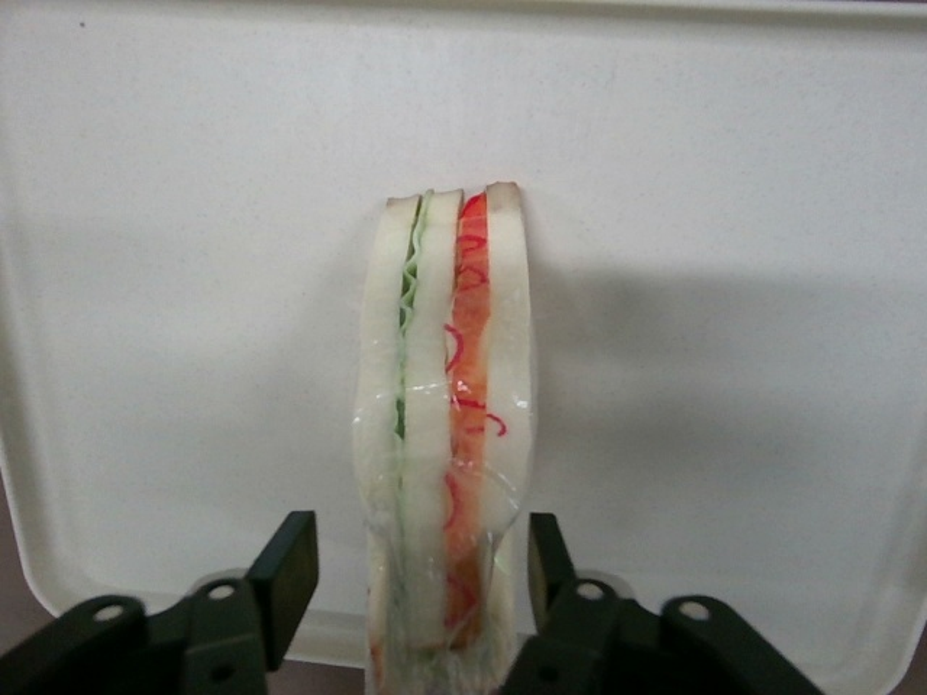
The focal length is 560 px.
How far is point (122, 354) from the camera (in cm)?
22.5
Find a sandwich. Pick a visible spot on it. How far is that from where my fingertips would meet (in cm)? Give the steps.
Where the fingertips would meet: pixel (425, 535), depth ≈ 16.3 cm
Sandwich: pixel (446, 420), depth ≈ 14.8 cm
Ahead = object depth - fingertip depth = 14.8 - 16.3 = -1.5 cm
Right of the fingertips ≈ 0.7 cm
Down from the fingertips ≈ -3.5 cm
Total distance = sqrt(ahead^2 + right^2 + down^2) = sqrt((-1.5)^2 + 0.7^2 + (-3.5)^2) = 3.9 cm
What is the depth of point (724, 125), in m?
0.182
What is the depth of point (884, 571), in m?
0.226
